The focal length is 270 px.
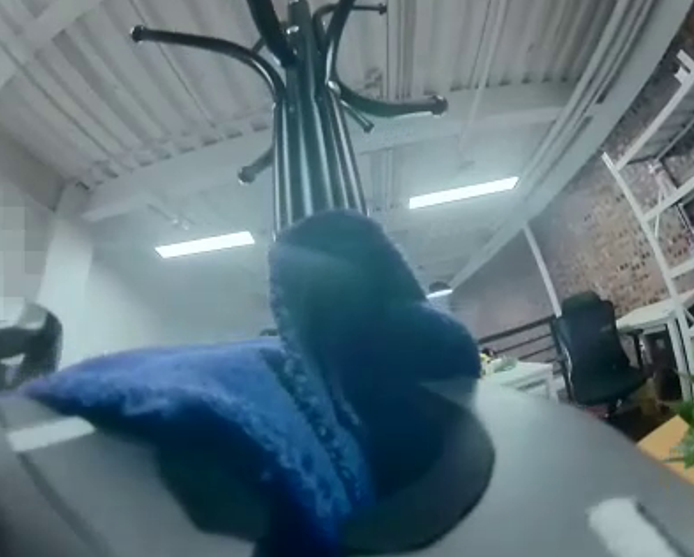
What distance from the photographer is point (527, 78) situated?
1.760m

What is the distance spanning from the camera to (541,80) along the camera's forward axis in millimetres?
1781

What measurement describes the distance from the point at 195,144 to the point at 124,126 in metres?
0.669

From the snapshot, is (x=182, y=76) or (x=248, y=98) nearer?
(x=182, y=76)

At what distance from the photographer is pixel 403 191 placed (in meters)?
3.426

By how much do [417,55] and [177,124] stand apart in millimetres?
2072

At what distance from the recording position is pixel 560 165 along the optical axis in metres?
2.547

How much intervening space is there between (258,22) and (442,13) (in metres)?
2.041

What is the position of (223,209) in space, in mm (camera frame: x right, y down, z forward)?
(-1618, -851, 3177)

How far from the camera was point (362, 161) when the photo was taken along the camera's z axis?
8.793 feet

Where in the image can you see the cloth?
(297,391)

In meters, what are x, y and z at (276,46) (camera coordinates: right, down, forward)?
(-0.048, -0.152, 0.131)

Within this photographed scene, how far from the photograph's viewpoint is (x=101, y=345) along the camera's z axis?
2.638 metres

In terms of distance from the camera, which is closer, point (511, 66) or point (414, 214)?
point (511, 66)

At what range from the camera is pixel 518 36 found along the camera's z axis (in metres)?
1.336

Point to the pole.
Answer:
[297,161]

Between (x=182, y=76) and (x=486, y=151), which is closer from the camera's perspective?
(x=182, y=76)

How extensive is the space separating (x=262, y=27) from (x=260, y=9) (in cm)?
1.2

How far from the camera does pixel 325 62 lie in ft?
0.574
